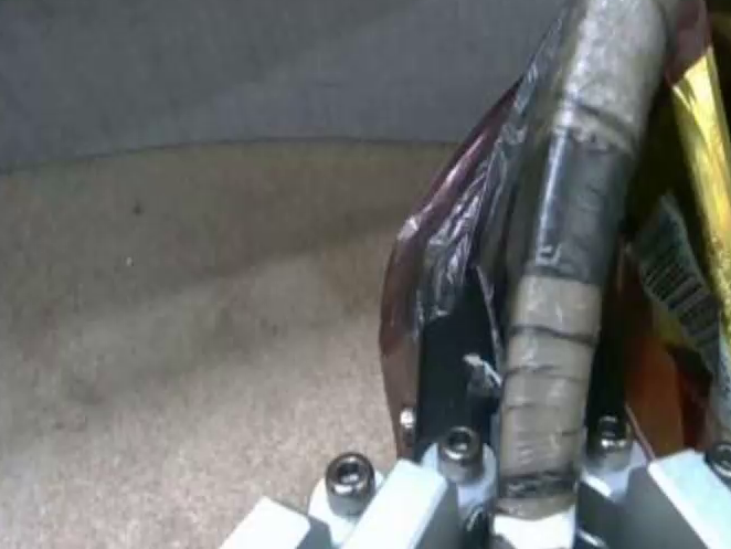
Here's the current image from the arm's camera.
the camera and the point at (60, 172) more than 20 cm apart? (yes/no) Yes
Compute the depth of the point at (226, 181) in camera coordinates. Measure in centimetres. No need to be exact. 49 cm or so.
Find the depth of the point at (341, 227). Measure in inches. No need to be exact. It's about 18 in away.
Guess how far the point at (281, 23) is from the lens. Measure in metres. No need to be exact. Looks like 0.42 m.
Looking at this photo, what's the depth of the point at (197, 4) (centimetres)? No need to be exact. Estimated at 42 cm.
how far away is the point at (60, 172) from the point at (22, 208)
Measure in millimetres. Roughly 37 mm.
